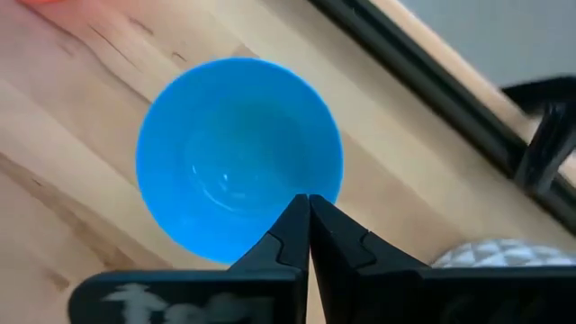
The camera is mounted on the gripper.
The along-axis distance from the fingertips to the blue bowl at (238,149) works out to 11 cm.
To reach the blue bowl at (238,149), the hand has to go left.
